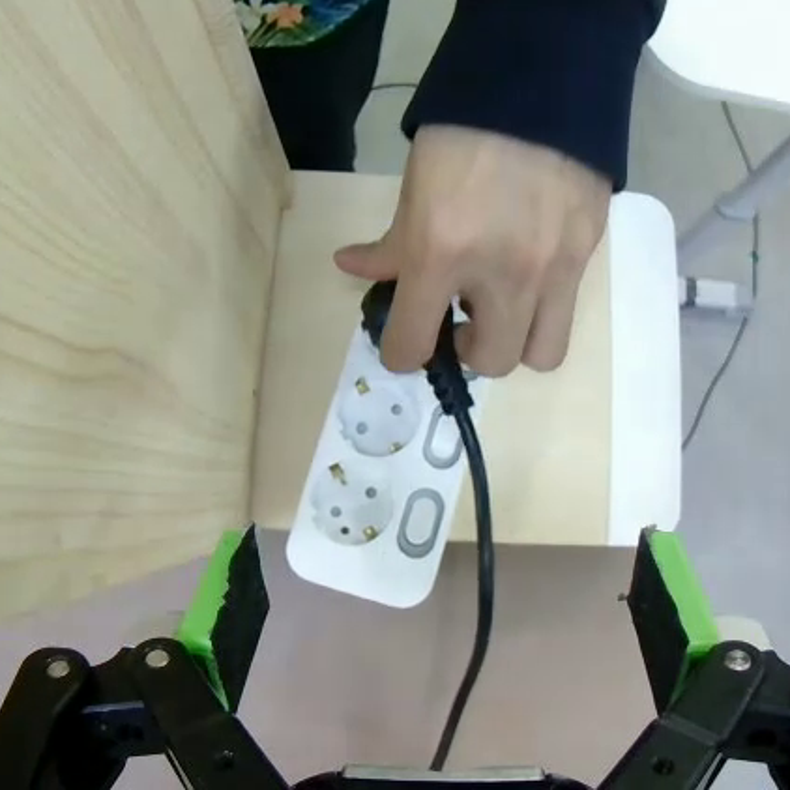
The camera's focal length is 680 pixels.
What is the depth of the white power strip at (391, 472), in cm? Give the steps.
Physical size: about 6.7 cm
Endpoints: (317, 450), (457, 493)
Size in the image = sqrt((457 - 317)^2 + (493 - 450)^2) = 146 px
Depth = focal length * physical size / size in the image = 680 * 6.7 / 146 = 31.2 cm
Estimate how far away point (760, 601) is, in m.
1.24
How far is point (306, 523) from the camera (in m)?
0.30
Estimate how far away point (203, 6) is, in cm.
19.1
